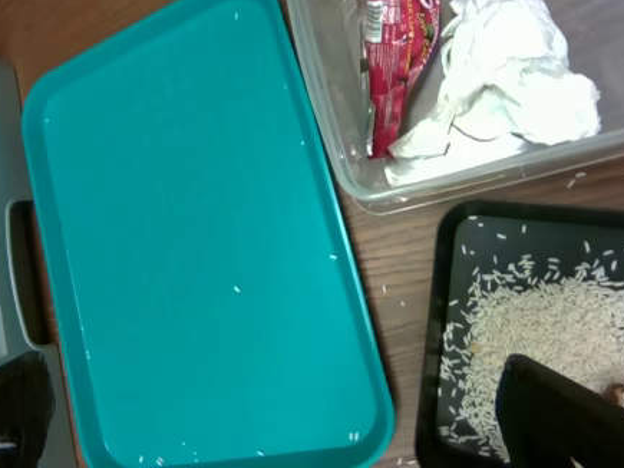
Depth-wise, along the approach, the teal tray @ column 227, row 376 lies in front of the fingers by 22.9cm.
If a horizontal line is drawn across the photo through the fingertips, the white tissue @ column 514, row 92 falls above it.
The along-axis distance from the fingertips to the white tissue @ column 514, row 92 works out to 22.7cm.
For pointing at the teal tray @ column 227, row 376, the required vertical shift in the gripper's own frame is down.
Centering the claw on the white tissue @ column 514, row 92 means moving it 15.2cm to the right and 1.6cm up.
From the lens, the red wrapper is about 33.3cm away.
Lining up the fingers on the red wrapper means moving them 9.1cm to the right and 6.6cm up.
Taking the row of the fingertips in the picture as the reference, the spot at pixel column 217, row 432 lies below it.
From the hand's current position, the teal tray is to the left.
